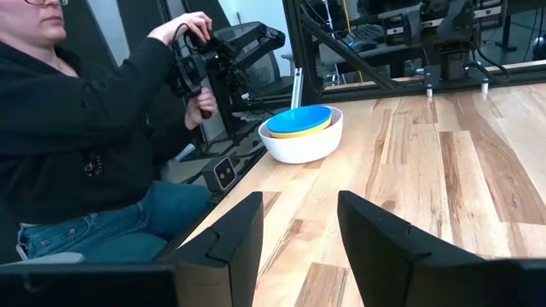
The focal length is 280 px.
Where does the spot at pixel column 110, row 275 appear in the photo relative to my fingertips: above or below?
Below
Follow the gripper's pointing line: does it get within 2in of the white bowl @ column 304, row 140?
No
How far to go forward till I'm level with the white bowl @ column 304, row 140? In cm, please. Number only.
35.2
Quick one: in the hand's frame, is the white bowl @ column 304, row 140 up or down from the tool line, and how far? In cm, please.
down: 8.7
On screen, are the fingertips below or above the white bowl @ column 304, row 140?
Below
